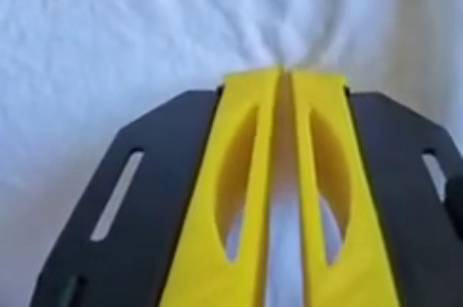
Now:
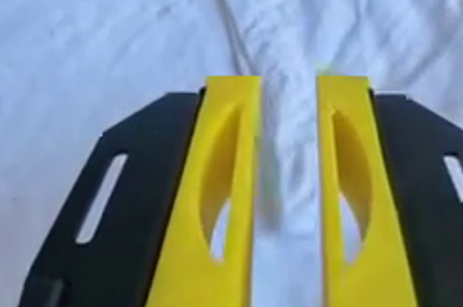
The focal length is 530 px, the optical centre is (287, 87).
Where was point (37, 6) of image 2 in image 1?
out of view
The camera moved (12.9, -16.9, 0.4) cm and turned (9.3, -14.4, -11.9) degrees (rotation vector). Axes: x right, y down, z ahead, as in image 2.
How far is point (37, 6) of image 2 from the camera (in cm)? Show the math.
In image 1: out of view, so can't triangulate
Estimated depth ≈ 32.8 cm
